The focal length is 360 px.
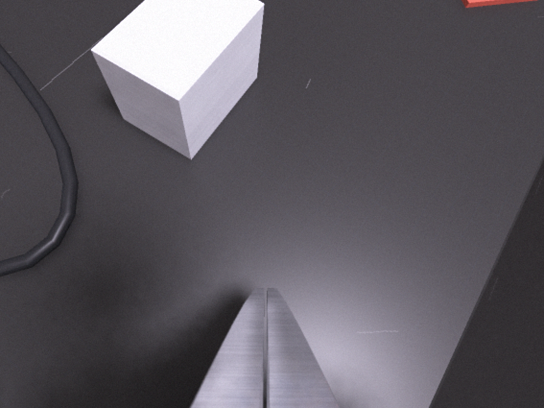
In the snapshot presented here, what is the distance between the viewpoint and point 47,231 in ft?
0.476

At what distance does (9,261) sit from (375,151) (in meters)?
0.162

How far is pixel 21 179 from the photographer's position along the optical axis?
152 millimetres

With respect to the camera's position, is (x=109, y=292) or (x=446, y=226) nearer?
(x=109, y=292)

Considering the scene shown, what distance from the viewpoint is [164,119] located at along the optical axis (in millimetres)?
142

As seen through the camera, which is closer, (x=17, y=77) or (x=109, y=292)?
(x=109, y=292)

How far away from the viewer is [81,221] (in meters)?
0.148

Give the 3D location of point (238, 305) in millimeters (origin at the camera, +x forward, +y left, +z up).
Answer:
(143, 13, -40)

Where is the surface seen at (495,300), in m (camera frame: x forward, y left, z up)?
(0.891, -0.535, -0.232)

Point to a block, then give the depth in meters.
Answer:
(183, 58), 0.128 meters

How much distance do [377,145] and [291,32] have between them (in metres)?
0.080

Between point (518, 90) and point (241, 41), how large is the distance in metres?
0.156

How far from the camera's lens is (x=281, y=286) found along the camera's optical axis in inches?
5.81

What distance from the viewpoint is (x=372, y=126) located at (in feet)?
0.593

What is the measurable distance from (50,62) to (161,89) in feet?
0.307

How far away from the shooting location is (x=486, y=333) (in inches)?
33.90

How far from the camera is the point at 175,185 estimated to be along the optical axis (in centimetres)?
15.8
